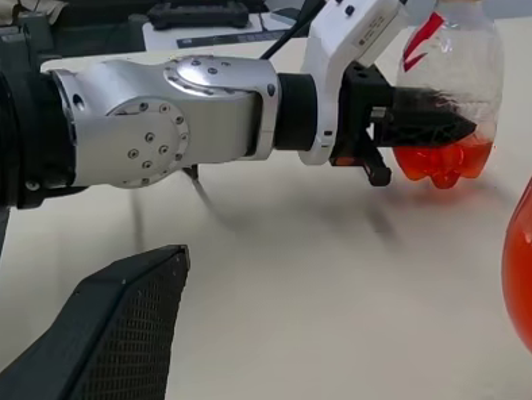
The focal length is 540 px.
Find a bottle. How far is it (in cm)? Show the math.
Location: (454, 64)
Edges: (398, 68), (503, 77)
Span in the image = √((503 − 398)² + (77 − 68)²) = 105 px
Physical span ≈ 7.5 cm
Depth = focal length × physical span ÷ span in the image = 540 × 7.5 ÷ 105 = 38.6 cm
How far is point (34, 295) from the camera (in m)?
0.303
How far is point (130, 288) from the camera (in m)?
0.076
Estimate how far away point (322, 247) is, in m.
0.345
